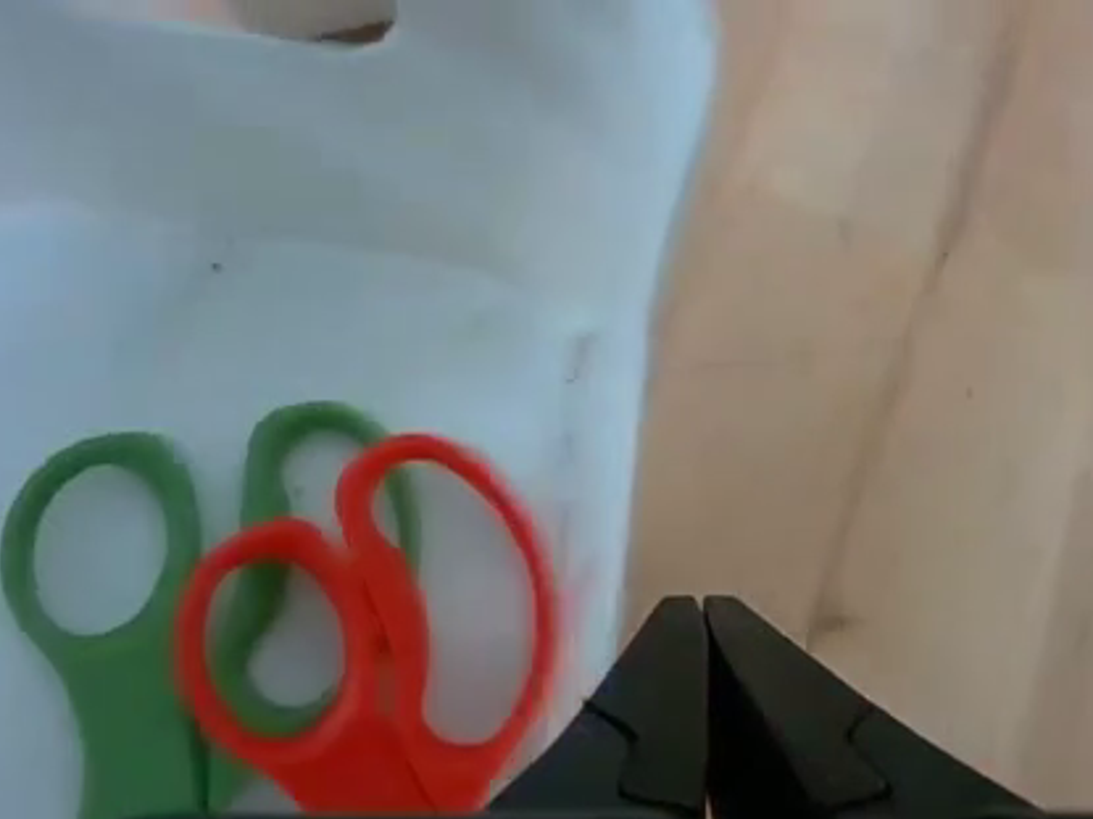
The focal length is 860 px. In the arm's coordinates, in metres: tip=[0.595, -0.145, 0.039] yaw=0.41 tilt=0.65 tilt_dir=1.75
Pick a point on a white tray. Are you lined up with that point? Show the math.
White tray: at (301, 159)
Where the gripper would land, going straight down: (636, 660)
Gap right in the image ~ -0.065 m
Gap up in the image ~ 0.089 m
Image right, in the arm's axes = (cos(yaw), sin(yaw)) = (cos(0.41), sin(0.41)) = (0.917, 0.399)
Image up, in the arm's axes = (-sin(yaw), cos(yaw)) = (-0.399, 0.917)
Move = gap right * image right + gap up * image up = -0.065 * (0.917, 0.399) + 0.089 * (-0.399, 0.917) = (-0.095, 0.056) m
Target = tip + move = (0.595, -0.145) + (-0.095, 0.056) = (0.500, -0.089) m
Distance to move = sqrt((-0.095)**2 + 0.056**2) = 0.110 m
Lined up (within 0.02 m)? 0.110 >= 0.02, so no
